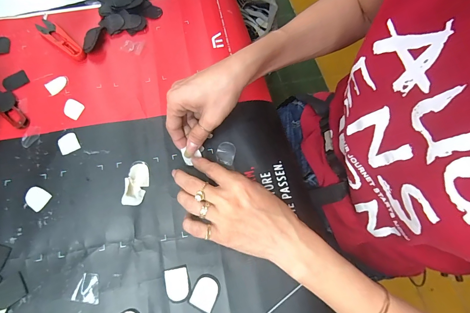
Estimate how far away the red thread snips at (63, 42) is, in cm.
42.9
